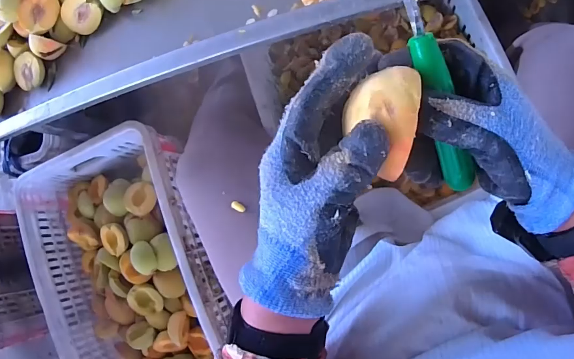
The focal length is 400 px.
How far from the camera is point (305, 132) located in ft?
0.754

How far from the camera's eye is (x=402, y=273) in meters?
0.367

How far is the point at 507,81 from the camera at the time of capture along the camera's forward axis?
0.706ft

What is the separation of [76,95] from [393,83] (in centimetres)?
38.9

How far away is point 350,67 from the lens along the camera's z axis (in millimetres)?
224

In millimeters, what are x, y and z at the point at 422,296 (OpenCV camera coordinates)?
(115, 105, 325)

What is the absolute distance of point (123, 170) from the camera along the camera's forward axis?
0.769 metres

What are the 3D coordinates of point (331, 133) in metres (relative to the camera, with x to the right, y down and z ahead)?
(0.026, -0.027, 0.234)

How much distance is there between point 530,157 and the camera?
203mm

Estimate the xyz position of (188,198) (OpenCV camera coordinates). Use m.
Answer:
(-0.126, 0.027, 0.508)

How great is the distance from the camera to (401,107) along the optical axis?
0.672ft

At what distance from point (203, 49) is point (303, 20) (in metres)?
0.106

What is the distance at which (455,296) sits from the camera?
1.027ft

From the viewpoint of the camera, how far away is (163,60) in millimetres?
398
